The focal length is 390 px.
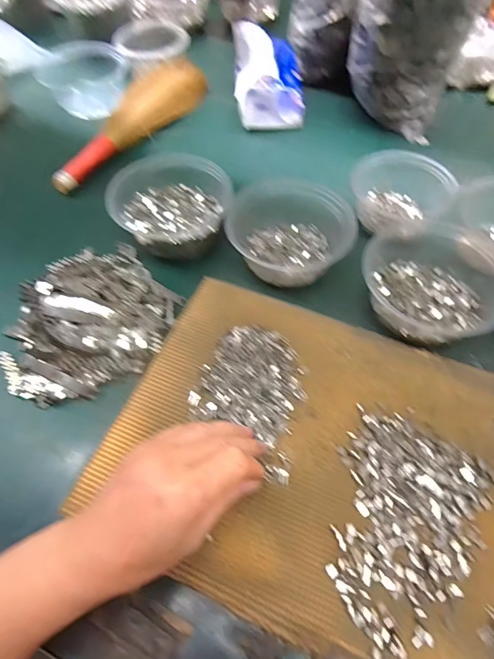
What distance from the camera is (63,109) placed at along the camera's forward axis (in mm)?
613

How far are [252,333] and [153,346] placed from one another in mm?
100

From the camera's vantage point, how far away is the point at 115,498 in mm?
241

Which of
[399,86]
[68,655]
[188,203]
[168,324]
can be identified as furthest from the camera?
[399,86]

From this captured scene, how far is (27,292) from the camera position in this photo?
41.6cm

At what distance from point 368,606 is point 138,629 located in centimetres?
16.1

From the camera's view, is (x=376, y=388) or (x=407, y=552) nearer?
(x=407, y=552)

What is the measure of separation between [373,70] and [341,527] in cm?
57.3

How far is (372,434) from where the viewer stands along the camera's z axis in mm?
337

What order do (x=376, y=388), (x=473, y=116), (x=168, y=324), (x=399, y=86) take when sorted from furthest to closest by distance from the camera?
1. (x=473, y=116)
2. (x=399, y=86)
3. (x=168, y=324)
4. (x=376, y=388)

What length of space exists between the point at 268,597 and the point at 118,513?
0.430 feet

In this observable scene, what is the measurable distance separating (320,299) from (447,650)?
0.306m

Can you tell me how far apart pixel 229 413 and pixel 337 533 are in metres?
0.127

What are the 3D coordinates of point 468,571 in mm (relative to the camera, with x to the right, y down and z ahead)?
(161, 176, 284)

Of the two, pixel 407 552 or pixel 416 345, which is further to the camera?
pixel 416 345

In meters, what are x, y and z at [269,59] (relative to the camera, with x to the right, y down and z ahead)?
(0.032, -0.390, 0.566)

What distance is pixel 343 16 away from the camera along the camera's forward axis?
1.876 feet

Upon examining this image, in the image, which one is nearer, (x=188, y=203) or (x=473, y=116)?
(x=188, y=203)

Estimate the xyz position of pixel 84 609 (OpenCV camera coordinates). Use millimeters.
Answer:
(-95, 165, 230)

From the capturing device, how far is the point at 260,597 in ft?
0.914

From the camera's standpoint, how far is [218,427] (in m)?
0.293

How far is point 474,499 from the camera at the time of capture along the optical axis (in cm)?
31.0

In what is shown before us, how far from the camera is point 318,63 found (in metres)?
0.632
